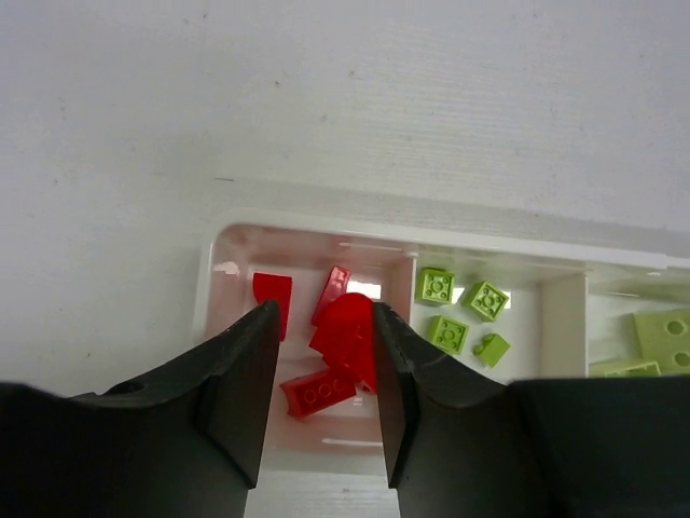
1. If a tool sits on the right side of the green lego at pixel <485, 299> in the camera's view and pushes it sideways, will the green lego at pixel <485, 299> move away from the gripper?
no
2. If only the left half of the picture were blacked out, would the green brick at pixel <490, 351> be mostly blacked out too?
no
